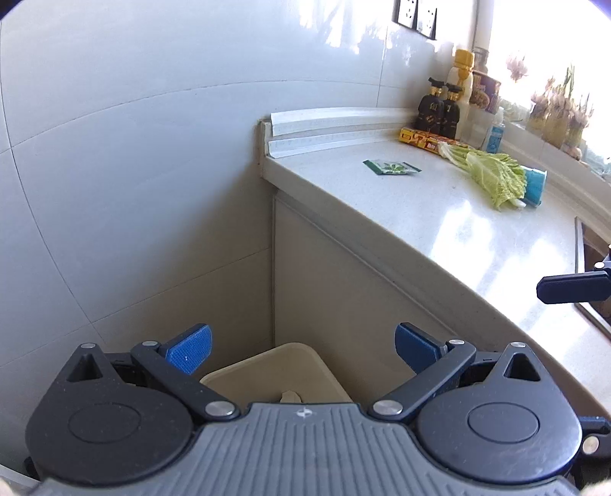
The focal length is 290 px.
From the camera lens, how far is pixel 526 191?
0.349 m

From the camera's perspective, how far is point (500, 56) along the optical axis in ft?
1.440

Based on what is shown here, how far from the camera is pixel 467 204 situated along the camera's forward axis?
313 millimetres

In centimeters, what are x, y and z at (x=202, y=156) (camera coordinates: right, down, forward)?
(-13.2, -13.0, 32.5)

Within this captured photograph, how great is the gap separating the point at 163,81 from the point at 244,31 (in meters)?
0.114

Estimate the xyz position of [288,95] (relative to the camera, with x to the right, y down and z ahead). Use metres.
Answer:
(-0.024, -0.226, 0.343)

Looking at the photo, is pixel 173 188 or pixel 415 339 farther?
pixel 173 188

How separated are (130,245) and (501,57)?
0.869m

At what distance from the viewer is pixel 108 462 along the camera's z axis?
1.47 inches

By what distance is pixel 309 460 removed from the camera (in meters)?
0.048

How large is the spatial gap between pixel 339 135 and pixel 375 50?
0.555ft

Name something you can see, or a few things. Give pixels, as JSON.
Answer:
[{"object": "white worktop", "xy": [439, 214]}]

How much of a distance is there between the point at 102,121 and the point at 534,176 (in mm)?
593

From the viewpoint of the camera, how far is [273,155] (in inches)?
14.67

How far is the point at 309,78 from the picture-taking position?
341 millimetres

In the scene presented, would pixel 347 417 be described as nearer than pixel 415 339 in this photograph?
Yes

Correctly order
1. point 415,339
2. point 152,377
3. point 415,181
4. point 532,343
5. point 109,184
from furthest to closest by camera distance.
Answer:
point 415,181 → point 109,184 → point 532,343 → point 415,339 → point 152,377

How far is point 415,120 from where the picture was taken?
1.664 ft
